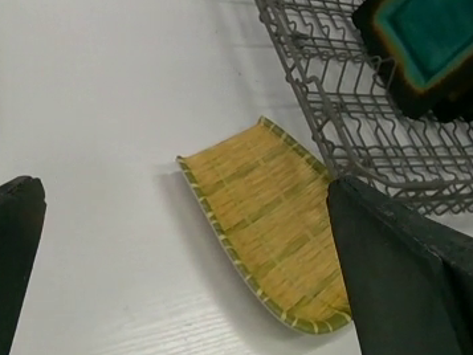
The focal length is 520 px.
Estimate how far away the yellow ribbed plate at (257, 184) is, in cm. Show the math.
Real size ≈ 20.6 cm
Edges: (236, 136), (338, 327)
Apparent size = √((338 − 236)² + (327 − 136)²) = 217 px
Distance = focal length × real size / apparent size = 520 × 20.6 / 217 = 49.4 cm
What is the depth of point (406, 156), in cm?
64.3
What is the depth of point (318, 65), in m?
0.700
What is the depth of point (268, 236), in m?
0.501
